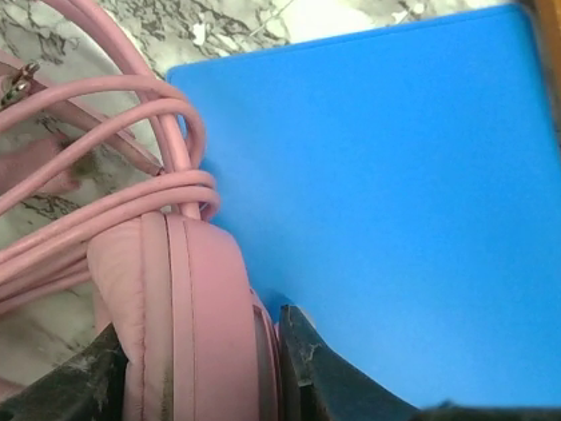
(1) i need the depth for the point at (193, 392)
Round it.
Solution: 0.10 metres
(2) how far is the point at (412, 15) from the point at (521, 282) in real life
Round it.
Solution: 0.13 metres
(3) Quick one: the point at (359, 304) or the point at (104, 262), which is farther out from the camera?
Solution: The point at (359, 304)
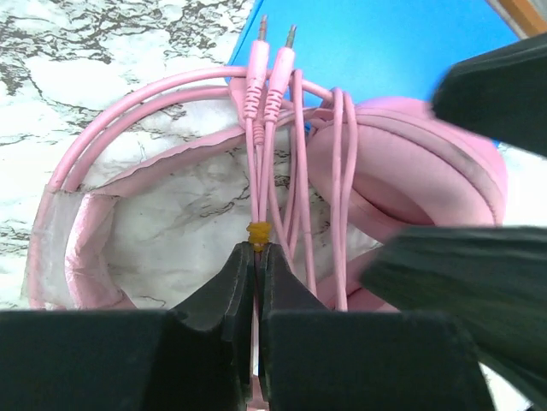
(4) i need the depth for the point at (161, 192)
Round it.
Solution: 0.18 metres
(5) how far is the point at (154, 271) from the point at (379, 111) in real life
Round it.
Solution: 0.14 metres
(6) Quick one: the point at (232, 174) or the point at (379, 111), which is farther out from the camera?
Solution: The point at (232, 174)
